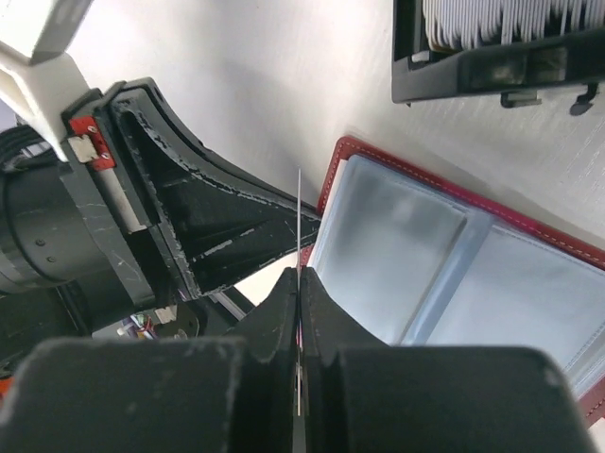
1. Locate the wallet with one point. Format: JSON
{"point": [397, 226]}
